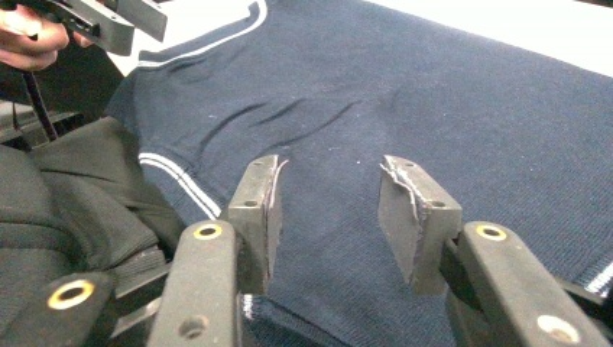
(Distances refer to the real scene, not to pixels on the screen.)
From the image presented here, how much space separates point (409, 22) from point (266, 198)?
35.2 cm

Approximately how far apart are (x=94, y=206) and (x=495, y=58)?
366 millimetres

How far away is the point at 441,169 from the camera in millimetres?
202

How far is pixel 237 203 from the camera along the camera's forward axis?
3.06 inches

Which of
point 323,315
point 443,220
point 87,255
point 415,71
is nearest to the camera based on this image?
point 443,220

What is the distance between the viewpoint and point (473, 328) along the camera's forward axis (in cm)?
6.5

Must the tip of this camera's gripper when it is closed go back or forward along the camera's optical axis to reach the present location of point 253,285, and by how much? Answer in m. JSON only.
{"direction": "back", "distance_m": 0.031}

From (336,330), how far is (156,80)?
0.27 metres

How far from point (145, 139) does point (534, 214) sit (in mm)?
268

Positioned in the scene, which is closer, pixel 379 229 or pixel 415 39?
pixel 379 229

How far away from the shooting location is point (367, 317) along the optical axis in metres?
0.14

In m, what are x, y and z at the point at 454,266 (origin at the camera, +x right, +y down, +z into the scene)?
(0.034, 0.021, 0.072)

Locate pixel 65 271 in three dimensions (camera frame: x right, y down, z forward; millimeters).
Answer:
(-130, 53, 168)

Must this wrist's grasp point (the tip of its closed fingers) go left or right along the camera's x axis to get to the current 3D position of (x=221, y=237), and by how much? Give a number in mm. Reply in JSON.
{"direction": "left", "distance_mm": 27}

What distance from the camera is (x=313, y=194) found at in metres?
0.19

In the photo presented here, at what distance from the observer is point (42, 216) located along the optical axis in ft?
0.58

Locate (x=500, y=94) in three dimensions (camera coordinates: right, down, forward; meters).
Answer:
(0.160, -0.064, 0.255)

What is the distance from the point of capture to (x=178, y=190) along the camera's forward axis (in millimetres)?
206

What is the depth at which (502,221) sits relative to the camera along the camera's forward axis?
6.87 inches

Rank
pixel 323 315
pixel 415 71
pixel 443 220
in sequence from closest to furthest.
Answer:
1. pixel 443 220
2. pixel 323 315
3. pixel 415 71

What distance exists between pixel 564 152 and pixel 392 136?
0.373 ft

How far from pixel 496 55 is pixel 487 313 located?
1.021 ft

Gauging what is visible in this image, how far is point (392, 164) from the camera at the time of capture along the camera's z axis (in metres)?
0.10

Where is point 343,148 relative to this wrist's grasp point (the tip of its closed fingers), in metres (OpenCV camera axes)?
(0.017, -0.024, 0.105)

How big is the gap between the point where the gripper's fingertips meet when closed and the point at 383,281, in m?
0.06

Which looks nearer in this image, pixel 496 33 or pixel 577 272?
pixel 577 272
